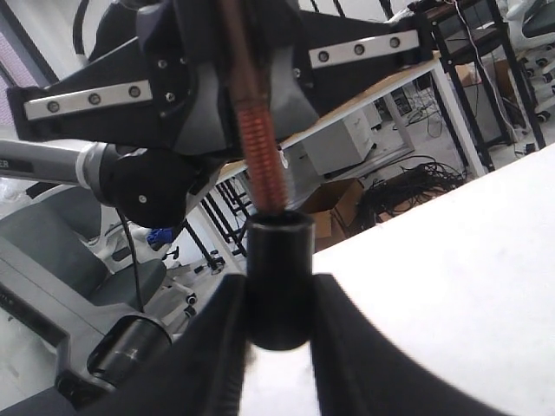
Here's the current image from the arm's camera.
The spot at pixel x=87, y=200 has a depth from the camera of 2.41 m.
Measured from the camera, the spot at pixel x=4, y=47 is 4.02 m away.
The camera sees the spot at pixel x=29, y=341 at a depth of 2.01 m.
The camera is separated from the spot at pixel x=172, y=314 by 2.55 m.
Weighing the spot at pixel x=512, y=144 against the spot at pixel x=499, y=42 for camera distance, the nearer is the spot at pixel x=499, y=42.
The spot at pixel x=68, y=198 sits 2.42 m from the camera.
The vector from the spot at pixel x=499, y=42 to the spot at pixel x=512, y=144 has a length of 0.61 m.
